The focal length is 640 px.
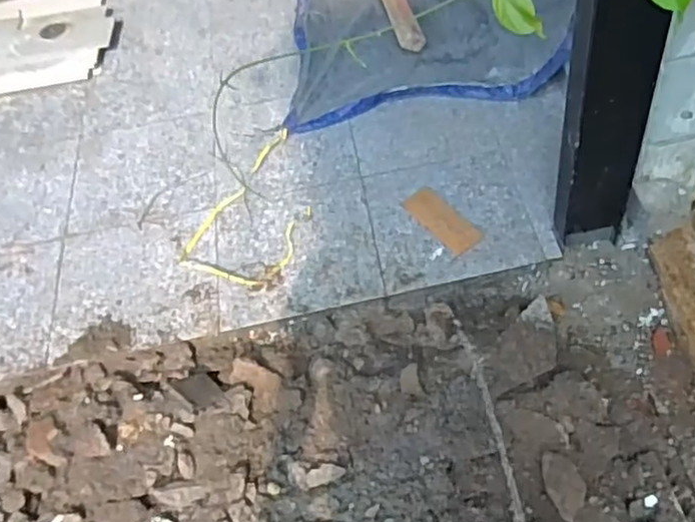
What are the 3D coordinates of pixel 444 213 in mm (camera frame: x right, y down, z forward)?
(251, -119, 1602)

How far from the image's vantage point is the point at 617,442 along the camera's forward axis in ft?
4.135

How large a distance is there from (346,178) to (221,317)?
0.489m

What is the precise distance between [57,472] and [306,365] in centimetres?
54.8

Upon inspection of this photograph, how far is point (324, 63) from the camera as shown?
2.012 m

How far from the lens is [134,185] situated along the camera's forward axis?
184.4 cm

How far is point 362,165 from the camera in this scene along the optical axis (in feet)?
5.724

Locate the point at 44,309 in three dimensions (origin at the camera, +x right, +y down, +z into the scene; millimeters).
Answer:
(-706, 114, 1646)

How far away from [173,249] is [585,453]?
42.90 inches

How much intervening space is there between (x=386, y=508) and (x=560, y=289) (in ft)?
2.097

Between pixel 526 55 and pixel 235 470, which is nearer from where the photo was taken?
pixel 235 470

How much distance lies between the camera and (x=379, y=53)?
2.010 meters

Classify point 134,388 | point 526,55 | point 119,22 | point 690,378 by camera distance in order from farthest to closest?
point 119,22, point 526,55, point 134,388, point 690,378

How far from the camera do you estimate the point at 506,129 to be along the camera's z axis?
1743mm

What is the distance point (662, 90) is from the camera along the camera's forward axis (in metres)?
1.224

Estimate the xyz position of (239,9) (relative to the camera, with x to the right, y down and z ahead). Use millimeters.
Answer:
(-354, -864, 2267)

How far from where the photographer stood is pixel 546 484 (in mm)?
1212

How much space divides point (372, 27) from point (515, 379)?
1.273 metres

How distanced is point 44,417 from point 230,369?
0.399m

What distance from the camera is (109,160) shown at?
1.913 meters

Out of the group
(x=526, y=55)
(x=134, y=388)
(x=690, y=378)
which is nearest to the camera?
(x=690, y=378)

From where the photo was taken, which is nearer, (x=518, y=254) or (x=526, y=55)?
(x=518, y=254)

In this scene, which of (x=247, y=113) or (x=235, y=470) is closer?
(x=235, y=470)
